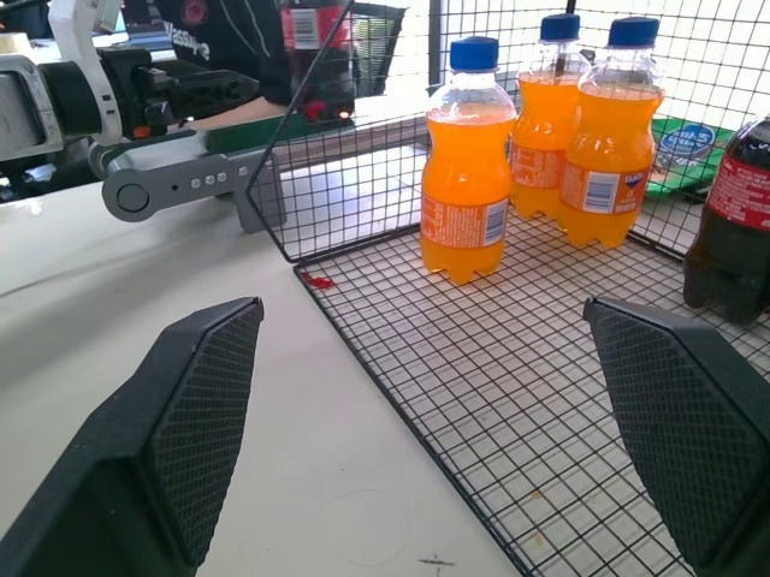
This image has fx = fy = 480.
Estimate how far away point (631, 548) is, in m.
0.192
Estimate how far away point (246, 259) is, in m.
0.402
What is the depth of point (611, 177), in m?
0.345
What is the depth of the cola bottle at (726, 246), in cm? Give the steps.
Real span ~ 10.8 cm
Edge pixels: (726, 146), (726, 317)
Span in the image = 317 - 146 = 171 px
Depth = focal length * real span / span in the image = 480 * 10.8 / 171 = 30.3 cm
